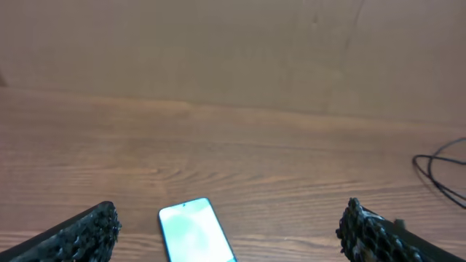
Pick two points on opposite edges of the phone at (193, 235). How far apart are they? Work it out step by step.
True size ≈ 7.4 cm
Opposite edges: (165, 244), (221, 228)
Size in the image = √((221 - 165)² + (244 - 228)²) = 58 px
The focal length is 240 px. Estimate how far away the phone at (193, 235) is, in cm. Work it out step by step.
Distance = focal length · true size / size in the image = 240 · 7.4 / 58 = 30.6 cm
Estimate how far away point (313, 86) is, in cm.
61.3
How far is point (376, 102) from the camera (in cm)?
64.8
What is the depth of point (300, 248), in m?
0.32
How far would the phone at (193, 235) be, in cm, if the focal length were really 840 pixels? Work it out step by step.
Distance = focal length · true size / size in the image = 840 · 7.4 / 58 = 107.2 cm
